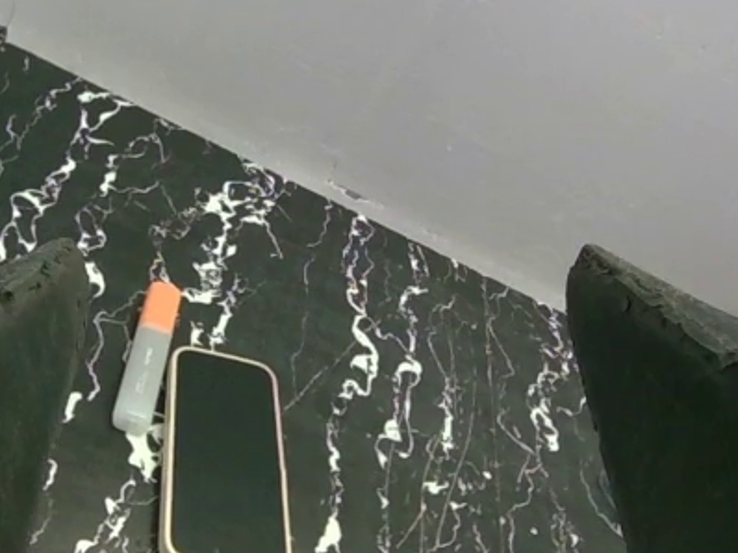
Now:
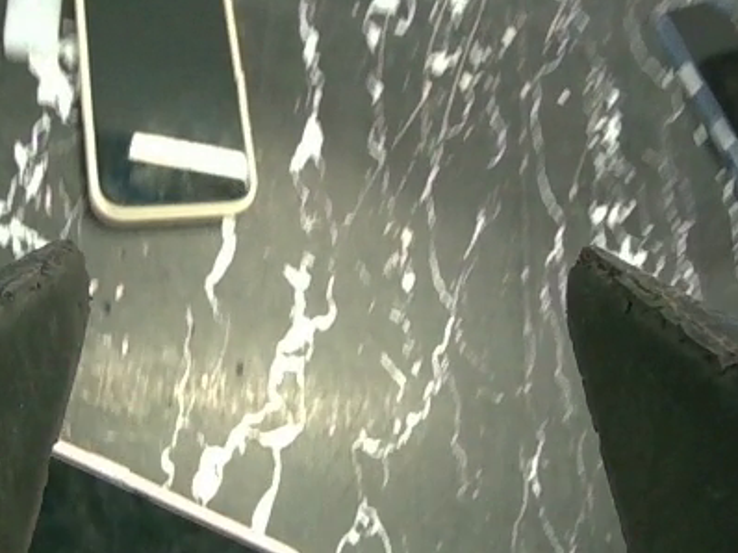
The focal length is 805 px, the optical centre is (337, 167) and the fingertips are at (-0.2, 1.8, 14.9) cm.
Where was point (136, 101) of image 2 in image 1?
[204, 473]
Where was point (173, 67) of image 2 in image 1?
[234, 453]
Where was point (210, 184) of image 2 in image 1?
[254, 551]
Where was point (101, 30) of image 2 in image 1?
[185, 414]
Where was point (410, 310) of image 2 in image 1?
out of view
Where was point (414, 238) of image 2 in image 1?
out of view
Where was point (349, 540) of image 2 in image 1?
out of view
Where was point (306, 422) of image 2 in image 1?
out of view
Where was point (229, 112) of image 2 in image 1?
[273, 493]
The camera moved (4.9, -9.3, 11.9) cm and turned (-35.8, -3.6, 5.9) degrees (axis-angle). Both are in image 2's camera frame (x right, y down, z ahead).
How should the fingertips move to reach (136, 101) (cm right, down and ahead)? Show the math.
Match in image 1: (204, 473)
Lens distortion: small
Corrected for the turn = (204, 473) rotated by (35.8, 3.6, -5.9) degrees = (266, -39)
Shift in y = -39 - 101 = -140 px
Pixels from centre = -39 - 167 = -206 px
Depth = (focal length · move down - pixels from centre · move ahead) / shift = (805 · (-9.3) - (-206) · 11.9) / (-140) = (-7486.5 - (-2451.4)) / (-140) = -5035.1 / (-140) = 36.0 cm
Right of the camera = (x - centre x) · depth / focal length = (136 - 337) · 36.0 / 805 = -9.0 cm
Down from the camera = (y - centre y) · depth / focal length = (101 - 167) · 36.0 / 805 = -3.0 cm
Offset = (right, down, depth) - fingertips = (-9.0, -3.0, 36.0) - (-0.2, 1.8, 14.9) = (-8.8, -4.8, 21.1) cm
Between the fingers? no
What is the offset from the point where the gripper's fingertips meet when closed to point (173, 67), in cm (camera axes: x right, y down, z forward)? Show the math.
Match in image 1: (234, 453)
Lens distortion: small
Corrected for the turn = (234, 453) rotated by (35.8, 3.6, -5.9) degrees = (291, -61)
Shift in y = -61 - 67 = -128 px
Pixels from centre = -61 - 167 = -228 px
Depth = (focal length · move down - pixels from centre · move ahead) / shift = (805 · (-9.3) - (-228) · 11.9) / (-128) = (-7486.5 - (-2713.2)) / (-128) = -4773.3 / (-128) = 37.3 cm
Right of the camera = (x - centre x) · depth / focal length = (173 - 337) · 37.3 / 805 = -7.6 cm
Down from the camera = (y - centre y) · depth / focal length = (67 - 167) · 37.3 / 805 = -4.6 cm
Offset = (right, down, depth) - fingertips = (-7.6, -4.6, 37.3) - (-0.2, 1.8, 14.9) = (-7.4, -6.4, 22.4) cm
Between the fingers? no
